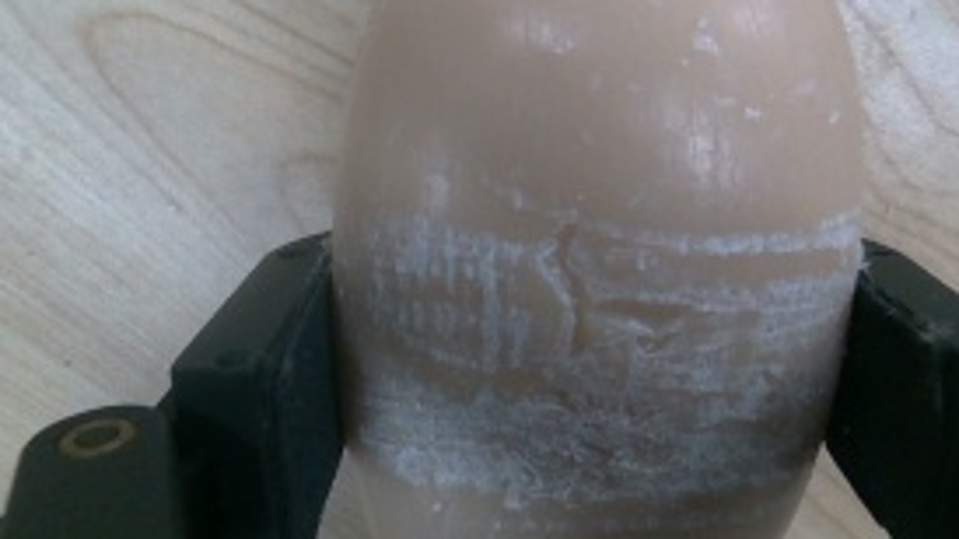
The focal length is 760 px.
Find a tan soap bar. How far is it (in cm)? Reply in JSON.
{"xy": [600, 246], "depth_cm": 6.7}
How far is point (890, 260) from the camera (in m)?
0.100
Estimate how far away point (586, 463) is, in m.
0.074
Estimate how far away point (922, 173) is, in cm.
10.7
